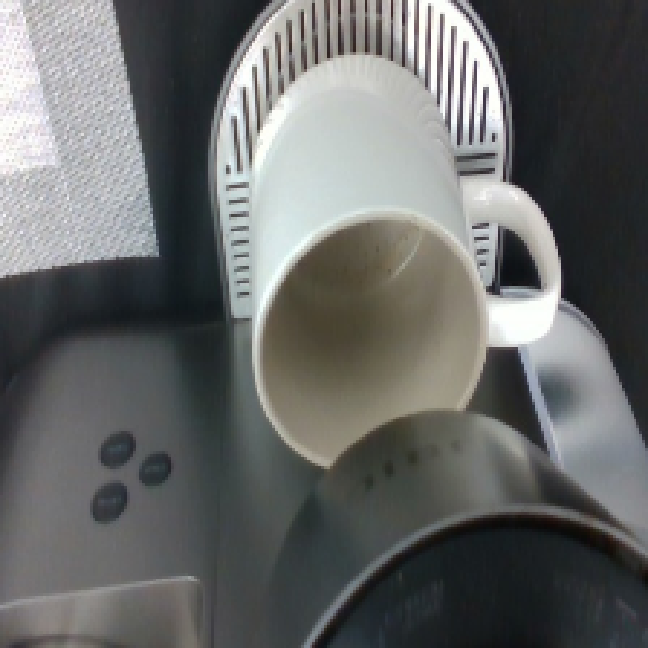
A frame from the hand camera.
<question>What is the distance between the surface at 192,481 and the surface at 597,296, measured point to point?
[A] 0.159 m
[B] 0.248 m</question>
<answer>B</answer>
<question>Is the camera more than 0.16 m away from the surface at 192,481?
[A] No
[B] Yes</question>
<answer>B</answer>
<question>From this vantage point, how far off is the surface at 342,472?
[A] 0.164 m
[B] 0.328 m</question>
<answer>A</answer>
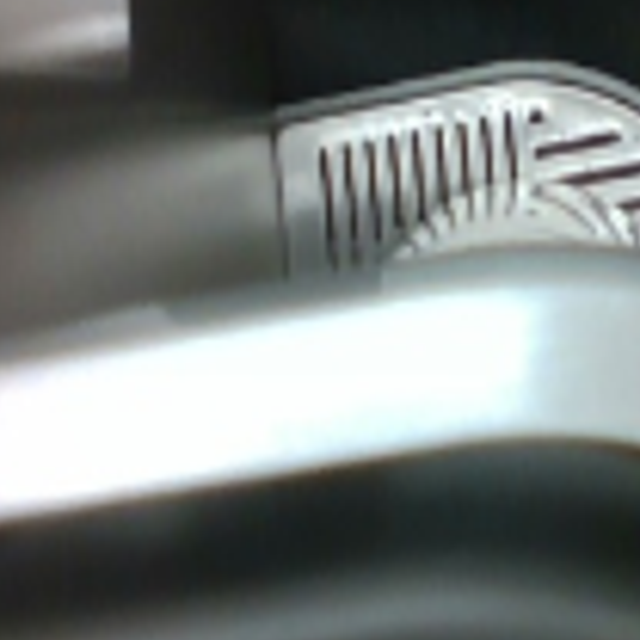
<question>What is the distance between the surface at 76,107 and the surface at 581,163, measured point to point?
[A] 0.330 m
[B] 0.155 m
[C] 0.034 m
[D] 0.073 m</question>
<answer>B</answer>
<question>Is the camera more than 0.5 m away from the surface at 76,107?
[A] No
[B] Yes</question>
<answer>A</answer>
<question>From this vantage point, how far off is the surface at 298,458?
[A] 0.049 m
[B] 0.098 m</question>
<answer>B</answer>
